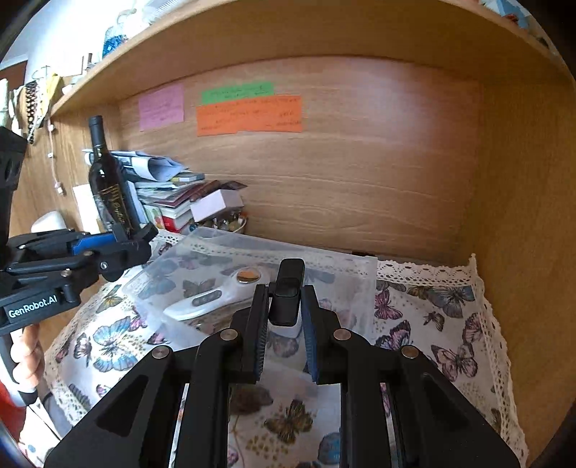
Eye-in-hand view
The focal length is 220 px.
Let me know whether the white box located at (220, 200) exceeds 22 millimetres in width.
yes
Distance of the butterfly-print cloth located at (284, 421) relative to the white box located at (220, 200)? Tell me briefly.
That's roughly 321 millimetres.
